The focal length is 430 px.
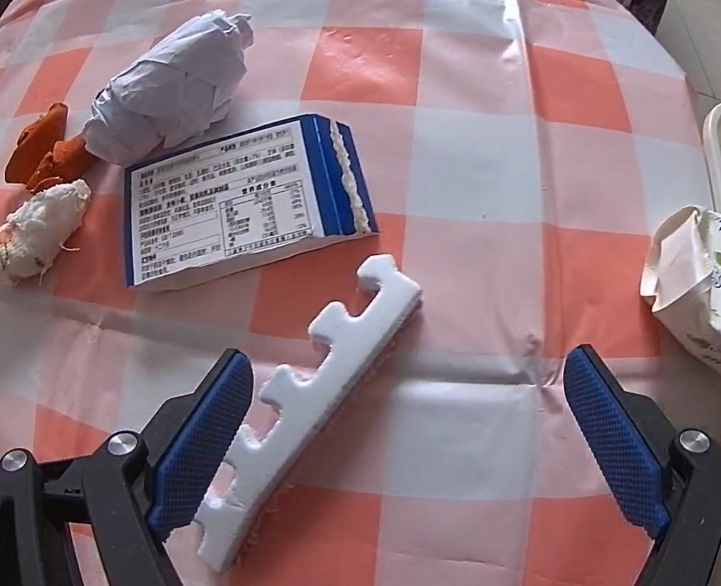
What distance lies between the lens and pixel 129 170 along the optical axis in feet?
0.551

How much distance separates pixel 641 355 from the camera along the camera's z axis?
0.149 m

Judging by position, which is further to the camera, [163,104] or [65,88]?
[65,88]

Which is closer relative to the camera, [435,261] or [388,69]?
[435,261]

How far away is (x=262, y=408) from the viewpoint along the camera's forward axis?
0.157 m

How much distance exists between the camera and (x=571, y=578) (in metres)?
0.129

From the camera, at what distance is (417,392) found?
0.155 m

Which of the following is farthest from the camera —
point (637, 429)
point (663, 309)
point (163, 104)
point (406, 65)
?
point (406, 65)

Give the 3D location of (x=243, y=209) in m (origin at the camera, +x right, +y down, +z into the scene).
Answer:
(-0.045, -0.031, 0.159)

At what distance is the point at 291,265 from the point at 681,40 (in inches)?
31.49

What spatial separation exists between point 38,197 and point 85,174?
3.8cm

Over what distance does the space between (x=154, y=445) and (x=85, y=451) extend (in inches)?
4.78

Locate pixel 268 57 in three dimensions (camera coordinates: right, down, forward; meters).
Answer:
(-0.052, -0.123, 0.202)

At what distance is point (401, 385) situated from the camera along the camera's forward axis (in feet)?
0.513

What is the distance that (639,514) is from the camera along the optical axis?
6.4cm

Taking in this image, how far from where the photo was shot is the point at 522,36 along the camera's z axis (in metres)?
0.195

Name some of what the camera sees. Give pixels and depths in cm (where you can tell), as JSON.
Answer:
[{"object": "white notched foam strip", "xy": [313, 406], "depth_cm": 13.9}, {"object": "crumpled paper ball", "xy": [172, 91], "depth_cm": 15.6}, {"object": "white wad", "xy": [29, 231]}, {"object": "checked tablecloth", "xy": [488, 91], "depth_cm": 18.6}, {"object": "blue-and-white box", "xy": [243, 210], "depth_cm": 15.9}]

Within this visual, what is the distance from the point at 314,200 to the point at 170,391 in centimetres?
9.7
